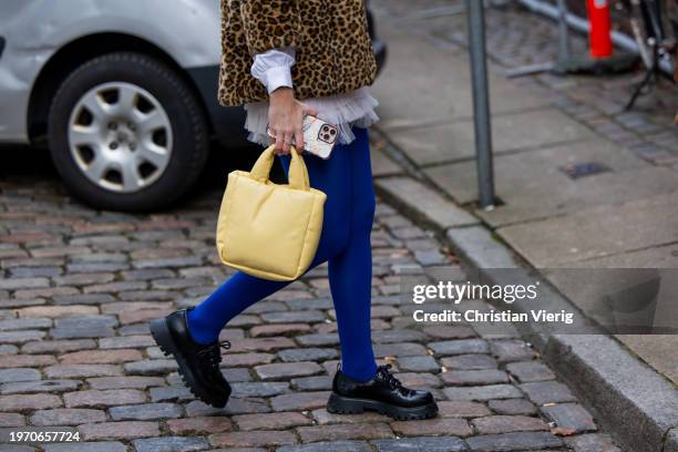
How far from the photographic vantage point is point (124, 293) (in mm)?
10219

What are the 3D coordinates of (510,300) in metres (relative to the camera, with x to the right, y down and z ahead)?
(0.71, 0.31, 9.86)

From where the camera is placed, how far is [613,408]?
312 inches

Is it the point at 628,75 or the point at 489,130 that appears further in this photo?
the point at 628,75

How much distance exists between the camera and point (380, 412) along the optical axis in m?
8.06

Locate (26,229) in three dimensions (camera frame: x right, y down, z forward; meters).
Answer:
(-1.54, 0.02, 11.68)

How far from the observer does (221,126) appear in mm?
11699

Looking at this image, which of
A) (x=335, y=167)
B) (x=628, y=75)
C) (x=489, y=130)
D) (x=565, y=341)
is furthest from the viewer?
(x=628, y=75)

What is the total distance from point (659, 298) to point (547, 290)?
22.3 inches

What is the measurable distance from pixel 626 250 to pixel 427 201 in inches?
84.7

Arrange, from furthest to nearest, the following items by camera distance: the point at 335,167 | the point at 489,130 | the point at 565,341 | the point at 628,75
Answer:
the point at 628,75 → the point at 489,130 → the point at 565,341 → the point at 335,167

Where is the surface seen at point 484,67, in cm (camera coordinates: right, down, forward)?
(70, -76, 1138)

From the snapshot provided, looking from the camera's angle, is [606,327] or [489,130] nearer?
[606,327]

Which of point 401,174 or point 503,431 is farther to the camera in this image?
point 401,174

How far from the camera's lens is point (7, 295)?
10.1 metres

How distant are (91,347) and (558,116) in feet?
19.7

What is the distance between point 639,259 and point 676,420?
2706 millimetres

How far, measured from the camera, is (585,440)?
781 cm

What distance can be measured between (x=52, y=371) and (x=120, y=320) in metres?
1.02

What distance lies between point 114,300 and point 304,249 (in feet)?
9.96

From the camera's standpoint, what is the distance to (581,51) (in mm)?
17436

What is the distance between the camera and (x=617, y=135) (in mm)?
13623

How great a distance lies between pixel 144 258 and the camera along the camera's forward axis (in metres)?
11.0
